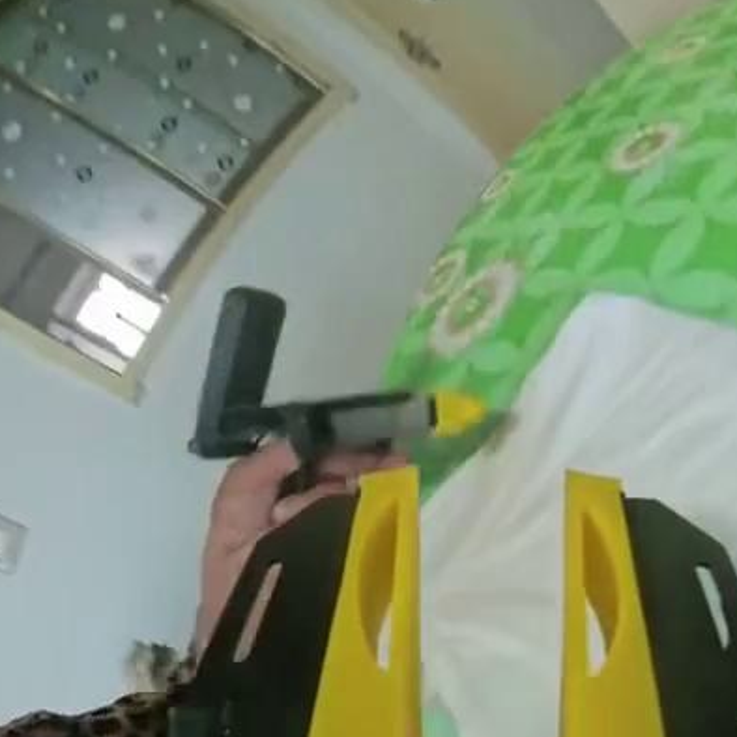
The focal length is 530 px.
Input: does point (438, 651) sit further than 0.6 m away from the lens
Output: no
